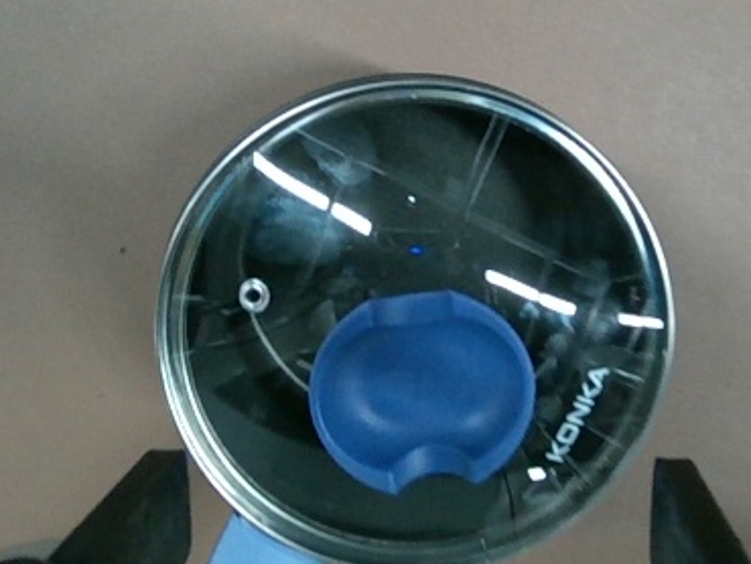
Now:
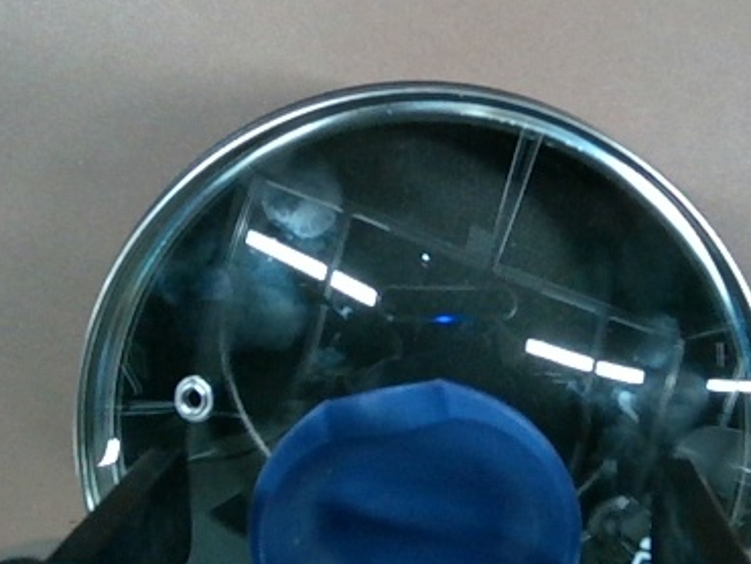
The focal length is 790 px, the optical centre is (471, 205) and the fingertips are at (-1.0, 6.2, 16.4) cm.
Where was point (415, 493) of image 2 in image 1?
[425, 367]
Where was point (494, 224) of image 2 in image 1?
[467, 178]
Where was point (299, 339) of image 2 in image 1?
[339, 257]
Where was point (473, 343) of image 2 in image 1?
[440, 271]
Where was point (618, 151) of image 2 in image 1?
[575, 138]
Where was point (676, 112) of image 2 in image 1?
[619, 103]
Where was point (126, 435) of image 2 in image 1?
[187, 321]
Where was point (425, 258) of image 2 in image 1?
[411, 200]
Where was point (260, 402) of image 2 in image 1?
[300, 302]
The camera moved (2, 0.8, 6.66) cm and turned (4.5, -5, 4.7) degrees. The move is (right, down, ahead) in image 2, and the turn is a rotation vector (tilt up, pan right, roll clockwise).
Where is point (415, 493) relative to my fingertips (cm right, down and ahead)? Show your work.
In image 1: (425, 367)
Lens distortion: small
Without the rotation = (425, 367) rotated by (-4.5, 5, -4.7) degrees = (510, 433)
Shift in x = 510 - 415 = 95 px
Pixels from centre = 510 - 471 = 39 px
Depth = (focal length * move right - pixels from centre * move ahead) / shift = (790 * 2 - 39 * 6.66) / 95 = (1580 - 259.74) / 95 = 1320.26 / 95 = 13.9 cm
Right of the camera = (x - centre x) * depth / focal length = (415 - 471) * 13.9 / 790 = -1.0 cm
Down from the camera = (y - centre y) * depth / focal length = (493 - 205) * 13.9 / 790 = 5.1 cm
From the fingertips = (right, down, depth) - fingertips = (-1.0, 5.1, 13.9) - (-1.0, 6.2, 16.4) = (0.0, -1.1, -2.5) cm
Would closing now pinch that exact spot? maybe
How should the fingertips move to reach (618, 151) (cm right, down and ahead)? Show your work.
In image 1: (575, 138)
Lens distortion: small
Without the rotation = (575, 138) rotated by (-4.5, 5, -4.7) degrees = (642, 188)
Shift in y = 188 - 151 = 37 px
Pixels from centre = 188 - 205 = -17 px
Depth = (focal length * move down - pixels from centre * move ahead) / shift = (790 * 0.8 - (-17) * 6.66) / 37 = (632 - (-113.22)) / 37 = 745.22 / 37 = 20.1 cm
Right of the camera = (x - centre x) * depth / focal length = (618 - 471) * 20.1 / 790 = 3.7 cm
Down from the camera = (y - centre y) * depth / focal length = (151 - 205) * 20.1 / 790 = -1.4 cm
From the fingertips = (right, down, depth) - fingertips = (3.7, -1.4, 20.1) - (-1.0, 6.2, 16.4) = (4.7, -7.6, 3.7) cm
Would closing now pinch that exact spot? no
